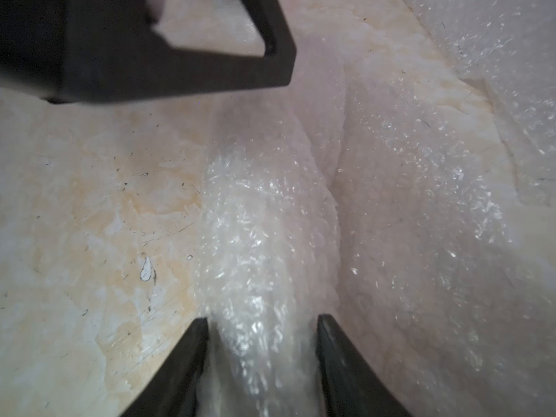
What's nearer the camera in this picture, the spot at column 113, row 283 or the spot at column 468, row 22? Looking at the spot at column 113, row 283 and the spot at column 468, row 22, what sits nearer the lens is the spot at column 113, row 283.
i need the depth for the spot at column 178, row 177 The camera sees the spot at column 178, row 177 at a depth of 20.4 cm.
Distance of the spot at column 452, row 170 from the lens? The camera sees the spot at column 452, row 170 at a depth of 19.0 cm.
